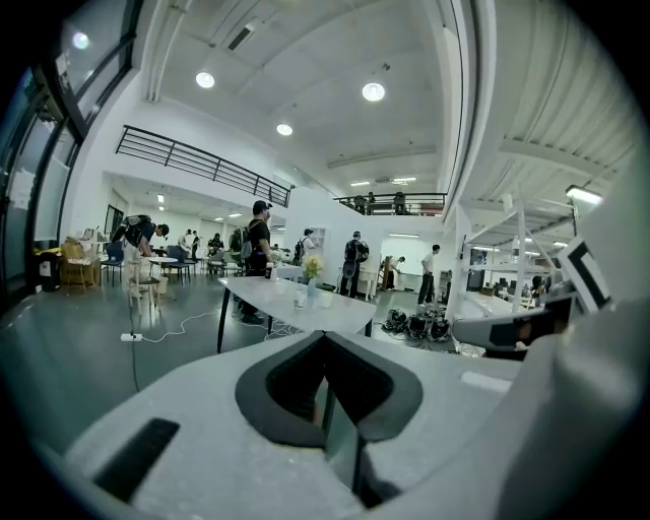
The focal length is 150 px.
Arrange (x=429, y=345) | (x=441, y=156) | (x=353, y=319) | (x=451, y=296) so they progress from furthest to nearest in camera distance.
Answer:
1. (x=441, y=156)
2. (x=451, y=296)
3. (x=429, y=345)
4. (x=353, y=319)

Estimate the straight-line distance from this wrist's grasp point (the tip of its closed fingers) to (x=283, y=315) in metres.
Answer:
0.672

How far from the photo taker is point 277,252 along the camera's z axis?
140.3 cm

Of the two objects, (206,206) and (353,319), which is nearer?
(353,319)

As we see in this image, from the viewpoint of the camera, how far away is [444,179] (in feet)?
14.581

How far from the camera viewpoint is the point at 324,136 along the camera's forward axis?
495.5 cm

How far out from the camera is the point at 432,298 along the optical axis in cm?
401.4

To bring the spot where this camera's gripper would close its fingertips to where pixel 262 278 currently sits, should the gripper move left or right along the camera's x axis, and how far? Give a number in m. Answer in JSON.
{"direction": "left", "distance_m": 0.612}

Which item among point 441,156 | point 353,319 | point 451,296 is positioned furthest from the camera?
point 441,156

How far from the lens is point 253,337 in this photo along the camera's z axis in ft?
5.205

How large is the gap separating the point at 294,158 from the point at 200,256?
194.88 inches

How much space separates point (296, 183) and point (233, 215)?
2996 mm

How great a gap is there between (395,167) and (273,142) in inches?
207.61

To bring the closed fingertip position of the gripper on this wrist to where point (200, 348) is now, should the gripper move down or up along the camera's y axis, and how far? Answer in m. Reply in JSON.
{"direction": "down", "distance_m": 0.868}

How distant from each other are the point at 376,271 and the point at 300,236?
275.9cm

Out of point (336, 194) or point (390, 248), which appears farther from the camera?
point (336, 194)

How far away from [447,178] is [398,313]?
205.63 inches

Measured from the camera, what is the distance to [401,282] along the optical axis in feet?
17.545

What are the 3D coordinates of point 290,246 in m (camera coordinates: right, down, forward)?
(-1.192, -0.330, 5.281)

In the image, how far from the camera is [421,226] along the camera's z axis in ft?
15.395

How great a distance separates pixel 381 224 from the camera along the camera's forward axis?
434.9cm

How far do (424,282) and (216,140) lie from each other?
7534 mm

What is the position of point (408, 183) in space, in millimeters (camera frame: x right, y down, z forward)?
(3609, -3129, 5794)

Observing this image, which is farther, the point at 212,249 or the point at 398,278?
the point at 398,278

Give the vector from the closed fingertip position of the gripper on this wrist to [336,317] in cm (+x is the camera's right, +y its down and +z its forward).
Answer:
(5.3, 27.0, 65.9)

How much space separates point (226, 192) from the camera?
402.8cm

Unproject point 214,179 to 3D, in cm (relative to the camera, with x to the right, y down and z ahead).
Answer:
(-322.2, -223.9, 365.0)
